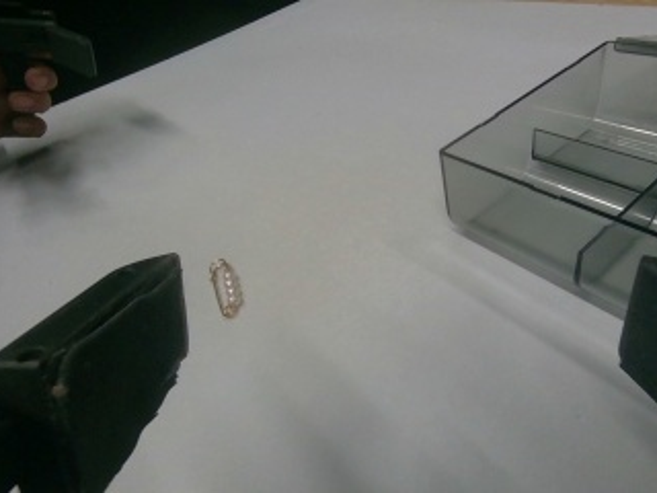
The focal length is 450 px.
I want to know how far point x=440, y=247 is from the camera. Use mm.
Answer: 202 millimeters
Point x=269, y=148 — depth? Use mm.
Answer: 314 millimeters
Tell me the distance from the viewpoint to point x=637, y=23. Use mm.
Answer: 322 millimeters
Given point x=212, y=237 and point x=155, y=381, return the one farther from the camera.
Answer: point x=212, y=237
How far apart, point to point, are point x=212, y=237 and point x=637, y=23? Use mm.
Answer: 348 millimeters
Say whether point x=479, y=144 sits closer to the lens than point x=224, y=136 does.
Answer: yep
